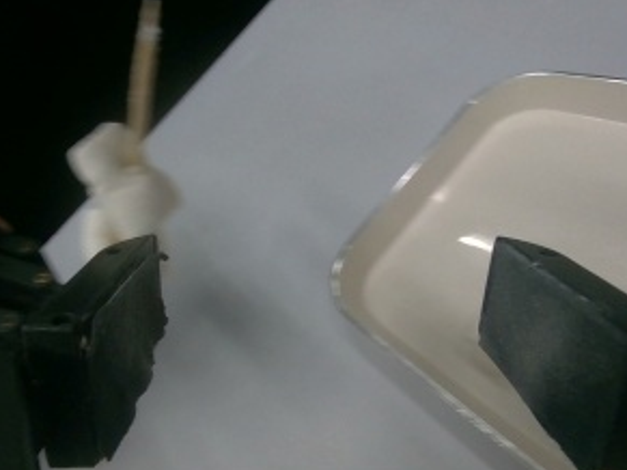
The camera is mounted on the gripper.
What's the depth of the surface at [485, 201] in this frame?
Its depth is about 9.0 inches.

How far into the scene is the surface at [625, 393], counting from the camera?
Approximately 2.7 inches.

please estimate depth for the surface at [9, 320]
Around 6.6 inches.

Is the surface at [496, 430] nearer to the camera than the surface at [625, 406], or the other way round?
It looks like the surface at [625, 406] is nearer.

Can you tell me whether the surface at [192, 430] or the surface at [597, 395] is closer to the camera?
That would be the surface at [597, 395].

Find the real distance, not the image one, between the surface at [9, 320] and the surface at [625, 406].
About 7.3 inches apart.

